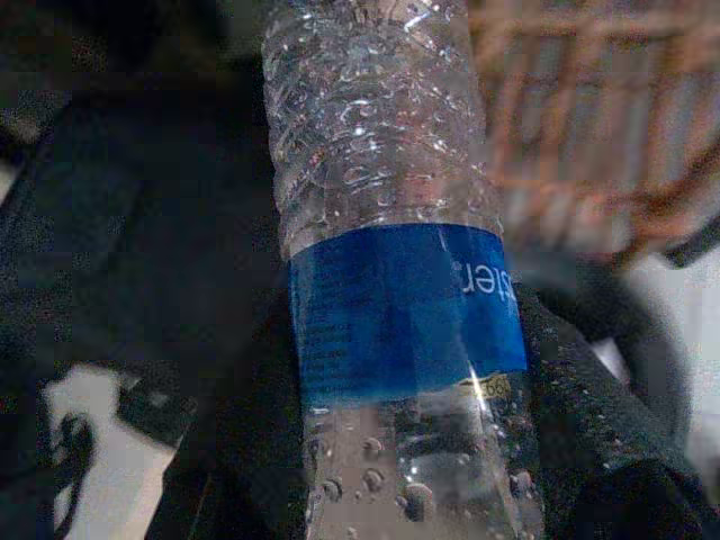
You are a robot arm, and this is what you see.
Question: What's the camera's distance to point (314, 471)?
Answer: around 70mm

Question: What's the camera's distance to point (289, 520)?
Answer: around 65mm

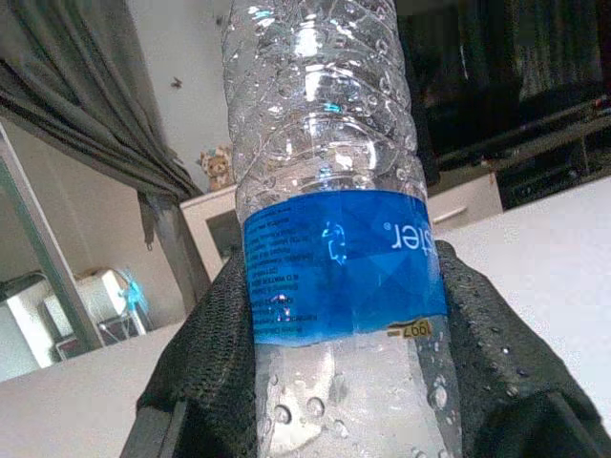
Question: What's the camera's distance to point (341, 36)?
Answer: around 90mm

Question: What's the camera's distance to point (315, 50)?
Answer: around 88mm

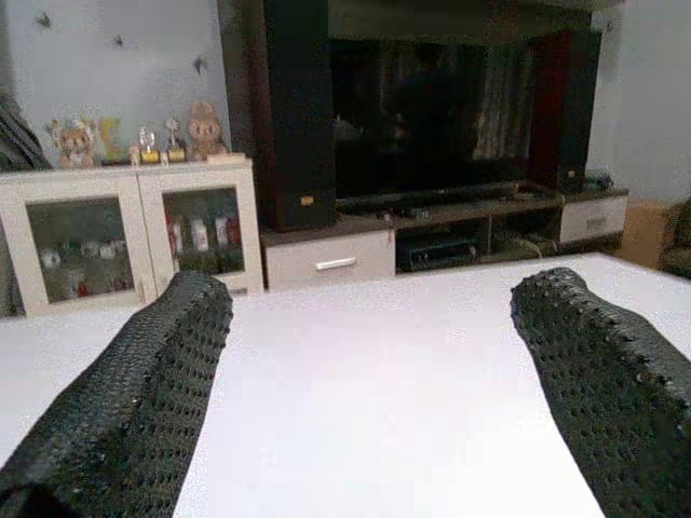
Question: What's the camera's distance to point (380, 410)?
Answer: around 401mm

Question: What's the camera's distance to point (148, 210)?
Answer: around 1189mm

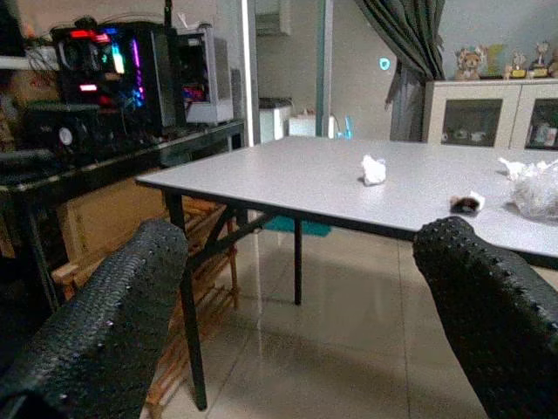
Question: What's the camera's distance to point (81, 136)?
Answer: around 988mm

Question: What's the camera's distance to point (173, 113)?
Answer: around 1219mm

